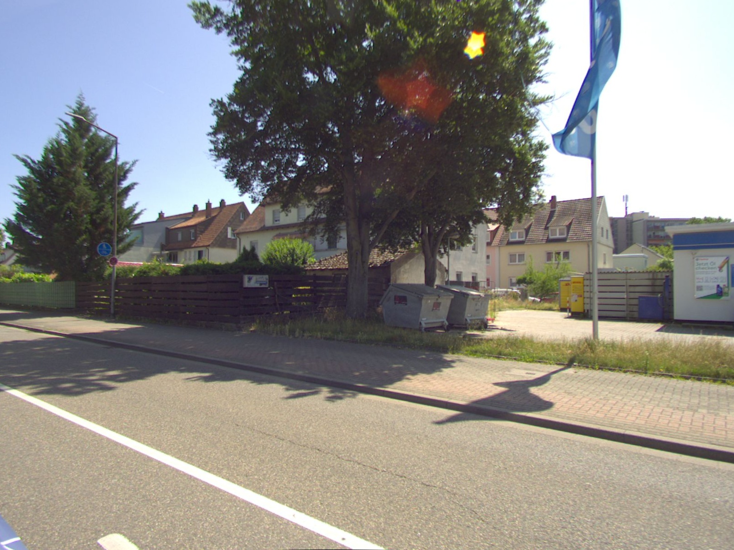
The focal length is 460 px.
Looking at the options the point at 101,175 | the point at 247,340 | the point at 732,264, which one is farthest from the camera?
the point at 101,175

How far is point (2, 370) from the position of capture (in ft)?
25.8

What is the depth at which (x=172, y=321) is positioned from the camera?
17.3 m

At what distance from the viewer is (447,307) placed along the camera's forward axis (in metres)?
15.5

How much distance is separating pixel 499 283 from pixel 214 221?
114 ft

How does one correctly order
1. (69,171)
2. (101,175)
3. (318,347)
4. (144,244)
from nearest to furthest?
(318,347), (69,171), (101,175), (144,244)

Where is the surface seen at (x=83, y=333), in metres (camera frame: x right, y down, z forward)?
(-9.34, 1.87, 14.48)

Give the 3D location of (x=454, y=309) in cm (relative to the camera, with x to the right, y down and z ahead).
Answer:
(308, 120, 1653)

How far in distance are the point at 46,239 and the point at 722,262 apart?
32835 millimetres

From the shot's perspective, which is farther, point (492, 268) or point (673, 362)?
point (492, 268)

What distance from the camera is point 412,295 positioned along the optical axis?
14362 millimetres

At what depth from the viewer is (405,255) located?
2299cm

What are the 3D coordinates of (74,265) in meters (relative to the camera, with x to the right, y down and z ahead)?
(-14.80, -0.46, 22.21)

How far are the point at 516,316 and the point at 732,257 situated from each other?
32.2 feet

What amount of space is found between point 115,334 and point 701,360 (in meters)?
14.9

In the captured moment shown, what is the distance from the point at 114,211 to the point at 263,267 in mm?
12930

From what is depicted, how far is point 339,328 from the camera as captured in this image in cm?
1374

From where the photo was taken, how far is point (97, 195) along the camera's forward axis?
2281cm

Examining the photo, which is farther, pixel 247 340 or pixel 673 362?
pixel 247 340

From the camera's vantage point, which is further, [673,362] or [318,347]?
[318,347]

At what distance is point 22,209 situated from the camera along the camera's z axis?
21.1 m

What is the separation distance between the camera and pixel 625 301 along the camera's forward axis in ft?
77.9

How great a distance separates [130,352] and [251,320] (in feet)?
15.4
